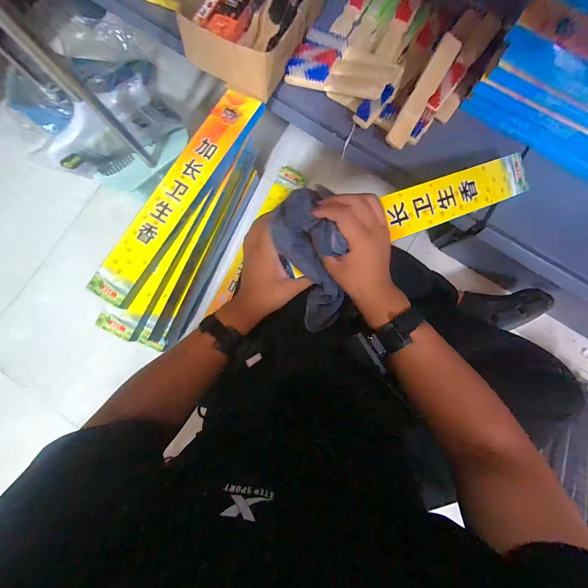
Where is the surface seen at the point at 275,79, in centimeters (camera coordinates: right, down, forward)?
(-3.5, -41.3, 49.3)

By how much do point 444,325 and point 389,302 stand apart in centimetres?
34.2

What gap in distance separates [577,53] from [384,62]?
30.0cm

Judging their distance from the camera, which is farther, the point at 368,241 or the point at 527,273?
the point at 527,273

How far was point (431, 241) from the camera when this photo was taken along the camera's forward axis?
68.4 centimetres

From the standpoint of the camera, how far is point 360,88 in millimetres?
500

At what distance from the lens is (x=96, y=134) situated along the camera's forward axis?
511 mm

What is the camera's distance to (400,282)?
0.60 meters

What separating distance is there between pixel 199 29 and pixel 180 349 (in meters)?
0.56

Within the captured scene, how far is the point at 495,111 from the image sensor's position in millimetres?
500

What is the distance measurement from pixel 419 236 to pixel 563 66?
1.184 feet

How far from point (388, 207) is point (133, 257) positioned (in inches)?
18.53

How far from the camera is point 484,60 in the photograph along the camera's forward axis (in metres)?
0.51

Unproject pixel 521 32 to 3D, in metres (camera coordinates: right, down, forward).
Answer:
(0.352, -0.404, 0.396)

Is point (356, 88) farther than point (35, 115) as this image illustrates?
No

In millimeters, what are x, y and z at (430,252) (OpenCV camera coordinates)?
(371, -112, 697)

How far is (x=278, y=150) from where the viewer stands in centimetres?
69.5

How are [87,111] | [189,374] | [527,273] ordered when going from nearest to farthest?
[189,374] → [87,111] → [527,273]

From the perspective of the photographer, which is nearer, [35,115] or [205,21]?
[205,21]

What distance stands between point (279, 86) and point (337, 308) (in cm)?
47.7

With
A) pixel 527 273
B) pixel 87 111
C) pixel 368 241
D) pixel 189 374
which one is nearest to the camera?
pixel 368 241

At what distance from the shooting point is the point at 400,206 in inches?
16.74

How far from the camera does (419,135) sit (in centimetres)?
51.3
